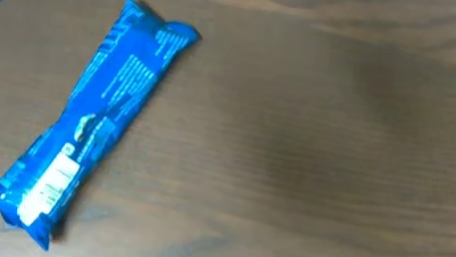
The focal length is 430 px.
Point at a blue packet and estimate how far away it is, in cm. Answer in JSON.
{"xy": [32, 192], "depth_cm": 26.6}
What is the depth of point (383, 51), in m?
0.350
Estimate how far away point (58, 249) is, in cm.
29.4
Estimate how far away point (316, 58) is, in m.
0.343
